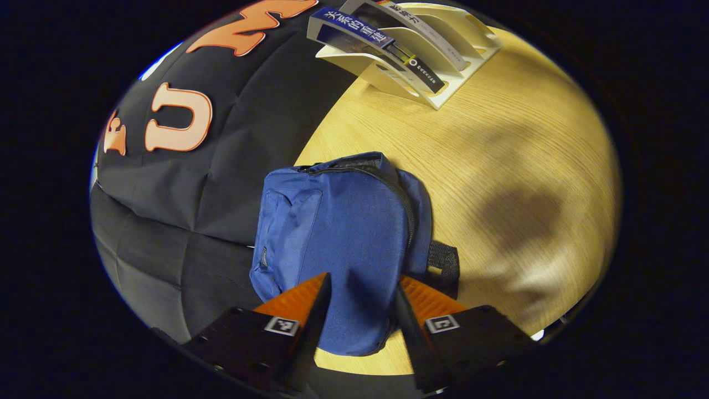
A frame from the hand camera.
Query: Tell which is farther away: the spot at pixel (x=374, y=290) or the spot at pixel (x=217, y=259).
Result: The spot at pixel (x=217, y=259).
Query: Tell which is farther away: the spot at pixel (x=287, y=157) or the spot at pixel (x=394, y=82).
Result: The spot at pixel (x=287, y=157).
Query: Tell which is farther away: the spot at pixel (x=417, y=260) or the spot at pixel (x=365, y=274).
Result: The spot at pixel (x=417, y=260).
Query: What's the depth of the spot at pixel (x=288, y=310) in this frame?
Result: 8.3 cm.
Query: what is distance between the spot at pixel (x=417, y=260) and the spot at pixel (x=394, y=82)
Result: 27.6 cm.
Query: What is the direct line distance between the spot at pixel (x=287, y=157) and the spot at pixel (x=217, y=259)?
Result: 57.3 cm.
